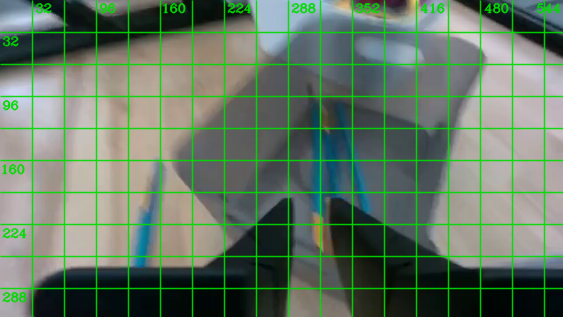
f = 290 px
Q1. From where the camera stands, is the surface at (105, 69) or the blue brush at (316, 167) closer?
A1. The blue brush at (316, 167)

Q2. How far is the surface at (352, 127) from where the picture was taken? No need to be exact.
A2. 274 millimeters

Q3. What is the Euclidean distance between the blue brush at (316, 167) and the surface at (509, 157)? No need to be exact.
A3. 168 millimeters

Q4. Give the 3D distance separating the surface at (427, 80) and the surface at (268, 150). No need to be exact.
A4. 145 millimeters

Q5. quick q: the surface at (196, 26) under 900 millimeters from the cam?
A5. Yes

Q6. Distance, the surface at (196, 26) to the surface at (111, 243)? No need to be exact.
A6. 344 millimeters

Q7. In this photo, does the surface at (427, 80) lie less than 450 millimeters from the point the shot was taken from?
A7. Yes

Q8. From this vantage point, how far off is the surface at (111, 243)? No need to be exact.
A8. 213 millimeters

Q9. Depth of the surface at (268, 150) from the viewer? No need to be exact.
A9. 252 millimeters

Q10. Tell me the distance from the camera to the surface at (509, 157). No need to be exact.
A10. 244 millimeters

